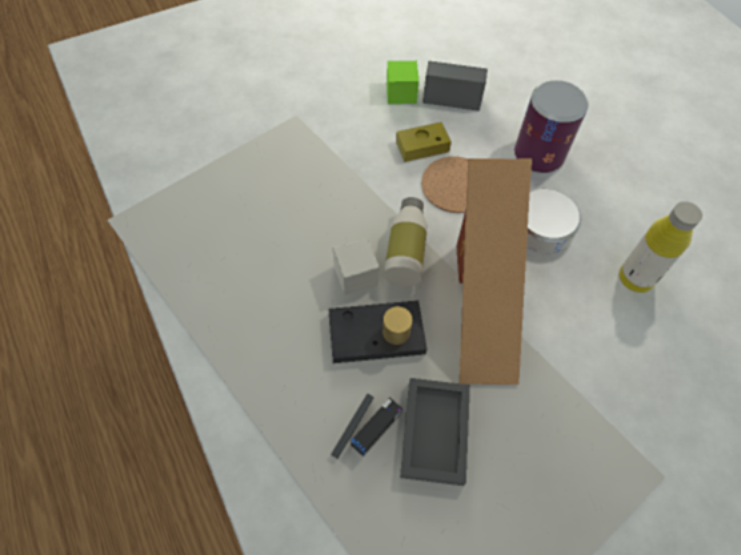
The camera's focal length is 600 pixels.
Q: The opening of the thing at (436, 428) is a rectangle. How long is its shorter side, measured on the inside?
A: 5.0 centimeters
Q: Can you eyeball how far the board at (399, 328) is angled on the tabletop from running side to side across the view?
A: 6°
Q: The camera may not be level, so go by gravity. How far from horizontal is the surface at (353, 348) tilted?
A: 0°
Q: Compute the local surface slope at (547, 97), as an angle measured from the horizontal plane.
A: 0°
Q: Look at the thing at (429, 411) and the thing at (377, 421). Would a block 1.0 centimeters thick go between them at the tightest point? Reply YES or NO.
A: NO
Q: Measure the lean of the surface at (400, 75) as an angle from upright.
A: 88°
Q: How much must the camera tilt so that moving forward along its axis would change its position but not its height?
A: 60°
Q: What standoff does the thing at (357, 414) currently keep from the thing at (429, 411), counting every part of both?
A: 3.8 centimeters
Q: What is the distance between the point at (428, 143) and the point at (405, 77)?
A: 11.3 centimeters
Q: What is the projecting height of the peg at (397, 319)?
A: 3.4 centimeters
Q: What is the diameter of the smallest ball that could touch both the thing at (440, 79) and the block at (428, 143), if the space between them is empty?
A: 5.3 centimeters
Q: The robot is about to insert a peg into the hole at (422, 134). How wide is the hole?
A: 2.0 centimeters
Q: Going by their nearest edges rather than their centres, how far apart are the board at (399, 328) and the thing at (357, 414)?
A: 4.2 centimeters
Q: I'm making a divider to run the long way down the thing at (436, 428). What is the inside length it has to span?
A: 8.9 centimeters
